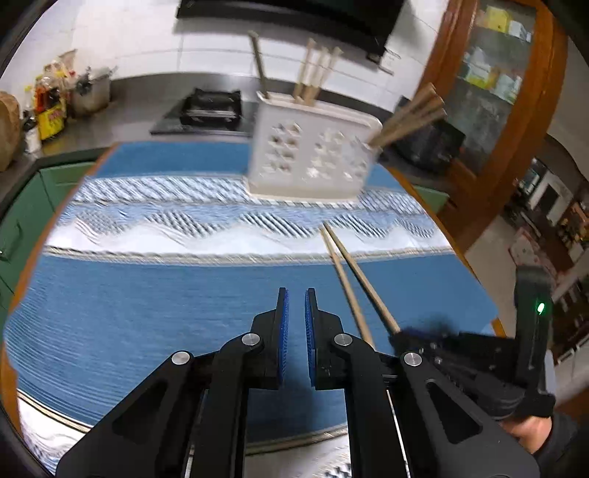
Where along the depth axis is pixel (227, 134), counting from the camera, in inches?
It's about 20.9 in away.
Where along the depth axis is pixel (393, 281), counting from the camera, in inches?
It's about 10.8 in away.
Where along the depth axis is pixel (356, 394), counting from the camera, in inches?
It's about 2.0 in away.
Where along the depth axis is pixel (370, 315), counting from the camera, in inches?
It's about 9.1 in away.
